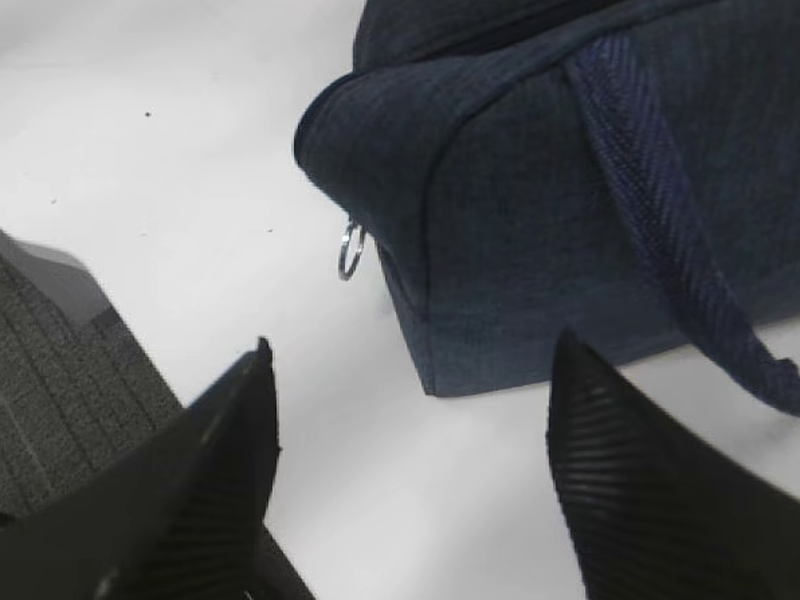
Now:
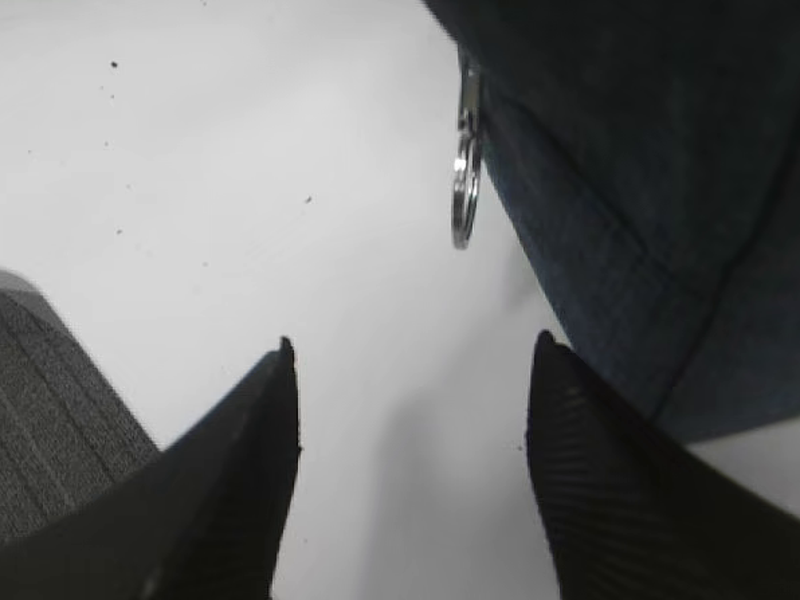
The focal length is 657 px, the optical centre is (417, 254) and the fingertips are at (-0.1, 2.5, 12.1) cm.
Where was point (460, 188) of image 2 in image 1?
[345, 250]
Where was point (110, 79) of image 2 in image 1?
[143, 124]
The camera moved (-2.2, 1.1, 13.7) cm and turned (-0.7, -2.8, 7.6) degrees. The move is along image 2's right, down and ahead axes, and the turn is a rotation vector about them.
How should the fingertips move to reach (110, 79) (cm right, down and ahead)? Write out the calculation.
In image 1: (143, 124)
Lens distortion: small
Without the rotation = (143, 124) rotated by (0.7, 2.8, -7.6) degrees = (164, 153)
Shift in y = 153 - 79 = 74 px
Pixels from centre = 153 - 254 = -101 px
Depth = (focal length * move down - pixels from centre * move ahead) / shift = (657 * 1.1 - (-101) * 13.7) / 74 = (722.7 - (-1383.7)) / 74 = 2106.4 / 74 = 28.5 cm
Right of the camera: about -13.1 cm
Down from the camera: about -7.5 cm
Offset = (right, down, depth) - fingertips = (-13.1, -7.5, 28.5) - (-0.1, 2.5, 12.1) = (-13.0, -10.0, 16.4) cm
Would the fingertips close on that exact spot? no
